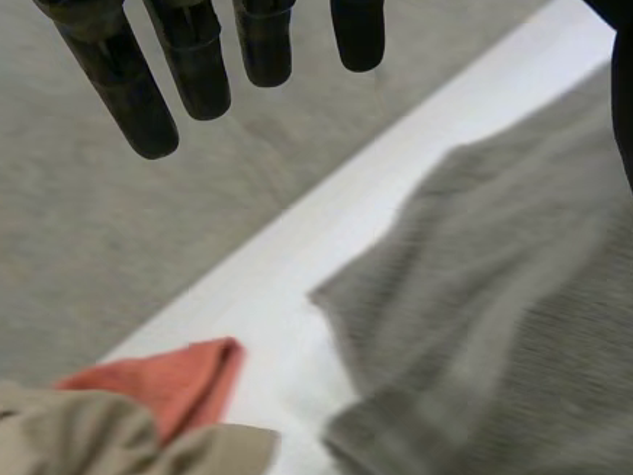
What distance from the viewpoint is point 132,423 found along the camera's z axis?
314 millimetres

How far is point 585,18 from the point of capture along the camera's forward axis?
2.395 ft

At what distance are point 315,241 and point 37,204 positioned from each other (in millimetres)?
325

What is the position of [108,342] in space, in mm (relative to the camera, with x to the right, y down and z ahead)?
(-258, 131, 729)

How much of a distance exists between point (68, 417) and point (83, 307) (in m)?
0.452

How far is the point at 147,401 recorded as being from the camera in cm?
45.7

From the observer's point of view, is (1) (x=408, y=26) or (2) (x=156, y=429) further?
(1) (x=408, y=26)

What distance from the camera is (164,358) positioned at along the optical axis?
0.490m

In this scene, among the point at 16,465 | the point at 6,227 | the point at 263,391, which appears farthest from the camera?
the point at 6,227

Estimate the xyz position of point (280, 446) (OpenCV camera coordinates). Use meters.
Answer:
(-0.022, 0.129, 0.346)

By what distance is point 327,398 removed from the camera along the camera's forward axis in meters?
0.359

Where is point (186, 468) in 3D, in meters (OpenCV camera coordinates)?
(-0.074, 0.131, 0.322)

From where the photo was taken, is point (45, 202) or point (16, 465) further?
point (45, 202)

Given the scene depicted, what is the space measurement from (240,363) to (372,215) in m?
0.204

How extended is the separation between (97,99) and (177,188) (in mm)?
131

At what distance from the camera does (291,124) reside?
2.567 ft

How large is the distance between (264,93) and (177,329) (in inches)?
12.68

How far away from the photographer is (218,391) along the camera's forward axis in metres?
0.443

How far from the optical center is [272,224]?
77.7cm

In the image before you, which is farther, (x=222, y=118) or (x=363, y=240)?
(x=222, y=118)

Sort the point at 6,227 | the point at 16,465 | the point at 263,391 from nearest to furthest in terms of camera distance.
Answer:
the point at 16,465
the point at 263,391
the point at 6,227

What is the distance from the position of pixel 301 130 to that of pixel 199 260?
221 mm

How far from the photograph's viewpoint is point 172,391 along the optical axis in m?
0.450
